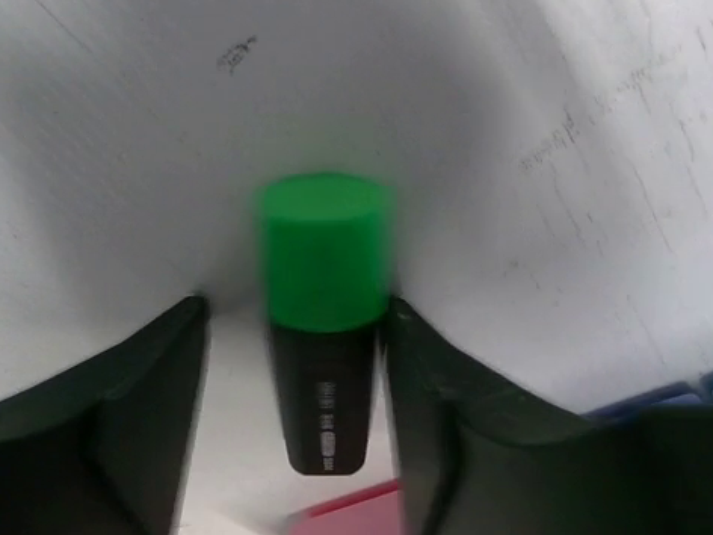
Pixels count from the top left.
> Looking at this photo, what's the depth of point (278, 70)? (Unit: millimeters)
106 millimeters.
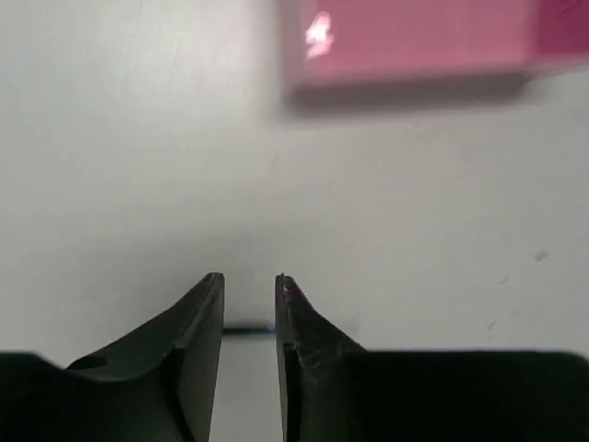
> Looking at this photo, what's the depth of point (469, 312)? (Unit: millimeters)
313 millimeters.
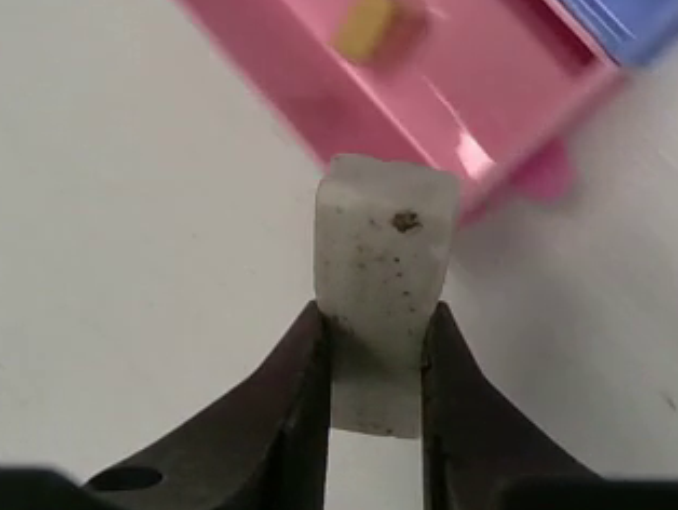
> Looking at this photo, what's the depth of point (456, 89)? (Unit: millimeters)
273 millimeters.
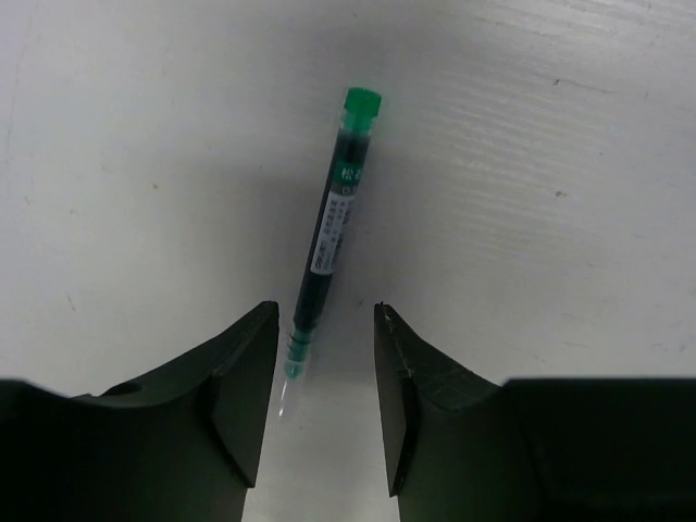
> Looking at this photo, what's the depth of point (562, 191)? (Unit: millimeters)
122 millimeters.
